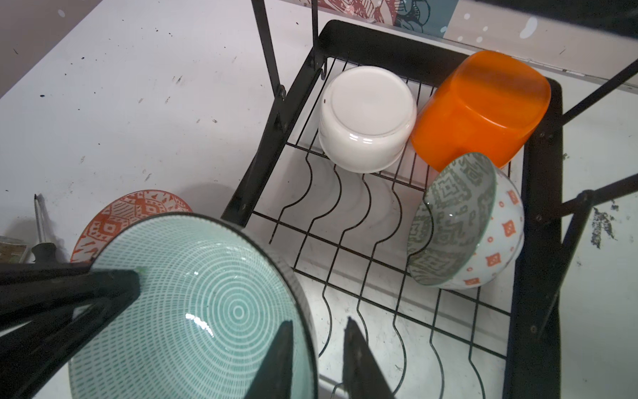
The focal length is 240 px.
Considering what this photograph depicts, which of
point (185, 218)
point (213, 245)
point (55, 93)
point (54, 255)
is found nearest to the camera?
point (185, 218)

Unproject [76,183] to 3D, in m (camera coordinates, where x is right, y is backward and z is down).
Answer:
(-0.313, -0.308, -0.020)

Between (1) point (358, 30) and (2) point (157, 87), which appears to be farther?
(2) point (157, 87)

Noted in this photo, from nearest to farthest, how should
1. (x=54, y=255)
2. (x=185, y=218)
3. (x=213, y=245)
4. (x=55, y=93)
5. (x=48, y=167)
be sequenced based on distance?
1. (x=185, y=218)
2. (x=213, y=245)
3. (x=54, y=255)
4. (x=48, y=167)
5. (x=55, y=93)

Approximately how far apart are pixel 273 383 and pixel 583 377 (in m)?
0.33

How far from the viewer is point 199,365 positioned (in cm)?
13.5

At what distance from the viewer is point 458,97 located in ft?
0.73

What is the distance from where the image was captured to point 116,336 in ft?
0.39

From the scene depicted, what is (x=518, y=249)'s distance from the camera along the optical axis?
0.17 metres

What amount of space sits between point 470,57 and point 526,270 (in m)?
0.20

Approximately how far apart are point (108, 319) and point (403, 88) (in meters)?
0.29

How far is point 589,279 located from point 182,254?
39.2 cm

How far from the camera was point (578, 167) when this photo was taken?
30.8 cm

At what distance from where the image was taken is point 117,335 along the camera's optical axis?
0.12 meters

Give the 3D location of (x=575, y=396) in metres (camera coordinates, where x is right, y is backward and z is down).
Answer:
(0.240, -0.229, 0.173)

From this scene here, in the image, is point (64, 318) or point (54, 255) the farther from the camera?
point (54, 255)

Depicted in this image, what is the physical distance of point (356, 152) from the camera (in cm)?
24.7

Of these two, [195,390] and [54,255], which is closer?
[195,390]

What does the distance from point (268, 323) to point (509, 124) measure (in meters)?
0.24

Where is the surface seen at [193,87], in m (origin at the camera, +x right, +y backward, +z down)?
(-0.189, -0.360, -0.158)

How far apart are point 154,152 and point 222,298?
0.27 m

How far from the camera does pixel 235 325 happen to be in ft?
0.46

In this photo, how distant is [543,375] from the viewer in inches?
7.43
